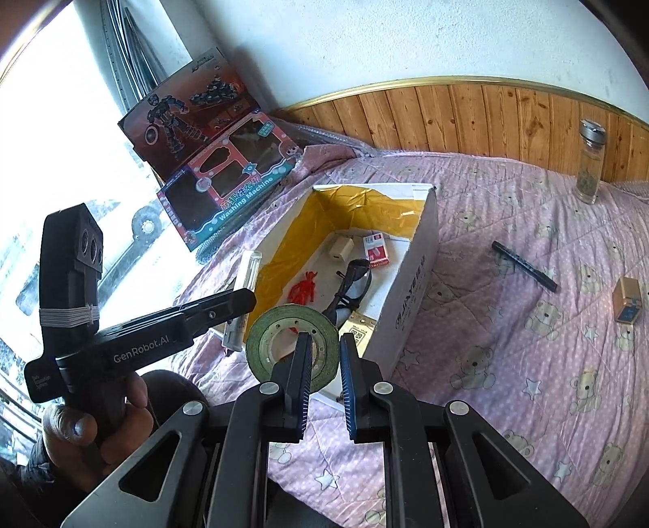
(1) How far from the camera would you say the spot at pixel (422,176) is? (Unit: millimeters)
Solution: approx. 557 millimeters
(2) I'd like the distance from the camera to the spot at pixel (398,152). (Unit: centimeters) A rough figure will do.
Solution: approx. 68 centimeters
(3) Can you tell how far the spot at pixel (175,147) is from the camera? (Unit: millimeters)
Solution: approx. 672 millimeters
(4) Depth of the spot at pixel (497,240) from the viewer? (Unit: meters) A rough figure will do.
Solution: approx. 0.35 meters
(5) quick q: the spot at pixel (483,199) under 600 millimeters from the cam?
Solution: yep
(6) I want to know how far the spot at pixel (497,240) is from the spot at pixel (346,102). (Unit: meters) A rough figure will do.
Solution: approx. 0.60 meters
